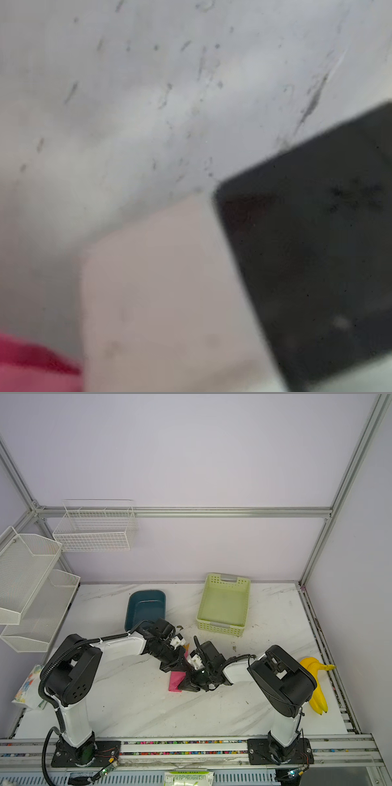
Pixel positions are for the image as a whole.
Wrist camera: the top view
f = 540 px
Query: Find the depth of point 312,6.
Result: 0.148 metres
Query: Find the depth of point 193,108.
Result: 0.124 metres
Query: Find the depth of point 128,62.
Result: 0.099 metres
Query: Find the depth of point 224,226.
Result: 0.065 metres
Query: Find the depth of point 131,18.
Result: 0.095 metres
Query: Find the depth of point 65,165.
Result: 0.098 metres
